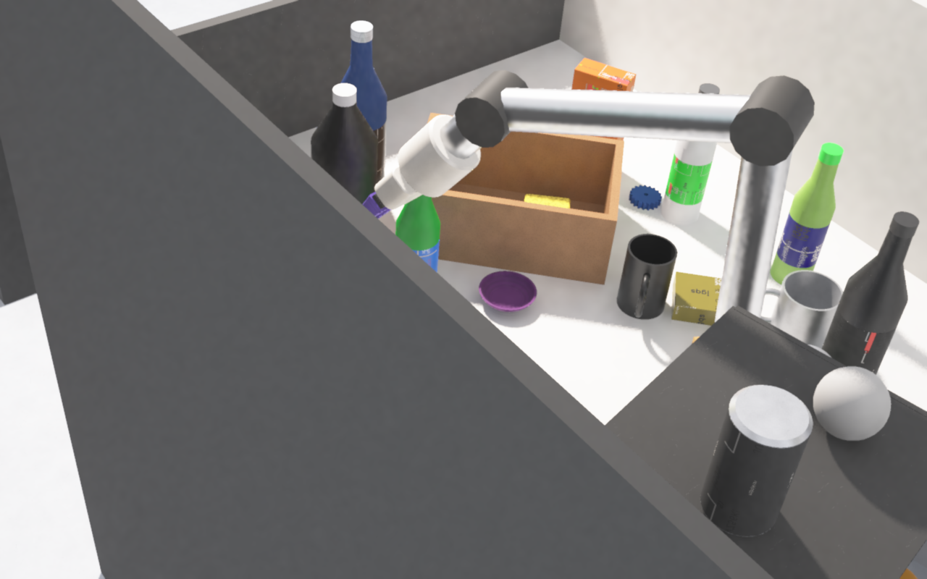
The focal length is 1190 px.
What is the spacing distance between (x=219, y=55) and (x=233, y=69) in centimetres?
3.9

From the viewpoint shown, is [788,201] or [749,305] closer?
[749,305]

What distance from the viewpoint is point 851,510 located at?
1026 mm

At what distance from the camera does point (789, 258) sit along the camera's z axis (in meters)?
1.74

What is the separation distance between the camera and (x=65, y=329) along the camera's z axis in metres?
1.78

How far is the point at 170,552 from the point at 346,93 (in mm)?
758

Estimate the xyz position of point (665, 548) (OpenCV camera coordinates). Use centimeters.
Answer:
(12.2, 15.6, 71.8)

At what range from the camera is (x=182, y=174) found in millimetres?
1134

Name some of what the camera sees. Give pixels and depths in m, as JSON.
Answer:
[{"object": "ball", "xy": [852, 403], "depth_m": 1.044}, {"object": "bottle", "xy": [873, 302], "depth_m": 1.457}]

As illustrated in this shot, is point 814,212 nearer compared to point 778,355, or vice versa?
point 778,355

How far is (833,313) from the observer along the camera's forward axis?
160.8 centimetres

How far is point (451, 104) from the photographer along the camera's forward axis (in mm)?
2070

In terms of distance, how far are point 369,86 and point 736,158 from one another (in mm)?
672

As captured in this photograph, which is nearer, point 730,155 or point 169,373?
point 169,373

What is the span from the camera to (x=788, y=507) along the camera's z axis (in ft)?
3.36

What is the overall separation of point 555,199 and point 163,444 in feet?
2.26

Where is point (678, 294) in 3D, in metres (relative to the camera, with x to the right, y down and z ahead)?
(0.305, 0.008, 1.695)

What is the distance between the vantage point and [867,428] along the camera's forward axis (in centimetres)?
104.9
